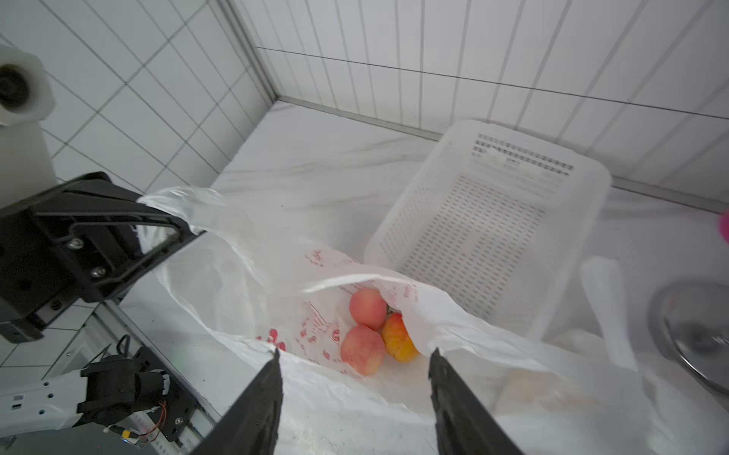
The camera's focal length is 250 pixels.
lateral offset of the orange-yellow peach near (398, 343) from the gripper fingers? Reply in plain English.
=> Should be 6.8 cm to the right.
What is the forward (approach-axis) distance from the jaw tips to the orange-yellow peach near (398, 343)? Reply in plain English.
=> Still 21.8 cm.
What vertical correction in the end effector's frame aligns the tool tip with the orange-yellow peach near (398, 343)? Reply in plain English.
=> Move the gripper 24.2 cm down.
